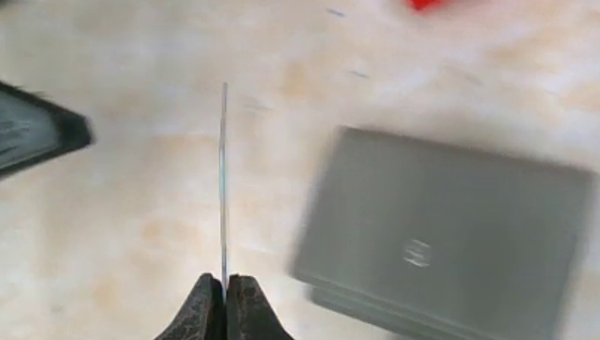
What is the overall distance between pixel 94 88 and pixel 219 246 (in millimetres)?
137

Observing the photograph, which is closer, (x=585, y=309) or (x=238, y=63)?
(x=585, y=309)

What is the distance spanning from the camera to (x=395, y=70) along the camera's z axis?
300mm

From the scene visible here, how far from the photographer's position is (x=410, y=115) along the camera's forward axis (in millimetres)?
293

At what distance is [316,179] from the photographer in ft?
1.012

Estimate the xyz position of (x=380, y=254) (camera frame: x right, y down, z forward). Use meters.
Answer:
(0.031, 0.034, 0.260)

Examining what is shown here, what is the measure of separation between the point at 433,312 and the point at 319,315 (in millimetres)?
68

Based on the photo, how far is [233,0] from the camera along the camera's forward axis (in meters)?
0.349

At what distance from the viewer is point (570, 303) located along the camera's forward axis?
251mm

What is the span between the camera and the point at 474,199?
0.251 m

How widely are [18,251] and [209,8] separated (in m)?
0.196

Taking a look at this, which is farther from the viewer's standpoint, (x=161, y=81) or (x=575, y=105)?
(x=161, y=81)

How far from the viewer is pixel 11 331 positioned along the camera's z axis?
0.388 meters

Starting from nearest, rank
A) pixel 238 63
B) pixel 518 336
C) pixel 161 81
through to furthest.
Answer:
1. pixel 518 336
2. pixel 238 63
3. pixel 161 81

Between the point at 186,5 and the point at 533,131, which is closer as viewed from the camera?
the point at 533,131

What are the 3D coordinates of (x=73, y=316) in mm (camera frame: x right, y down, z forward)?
(-134, 86, 367)

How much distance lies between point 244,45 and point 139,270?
5.32 inches

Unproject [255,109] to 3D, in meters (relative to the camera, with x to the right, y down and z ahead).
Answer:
(-0.024, -0.031, 0.331)

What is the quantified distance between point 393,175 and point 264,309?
16.0 cm

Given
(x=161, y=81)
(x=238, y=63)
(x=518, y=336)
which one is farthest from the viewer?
(x=161, y=81)

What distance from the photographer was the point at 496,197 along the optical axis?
0.814 feet

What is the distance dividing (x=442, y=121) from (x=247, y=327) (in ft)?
0.651

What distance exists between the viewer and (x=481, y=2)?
0.287 meters
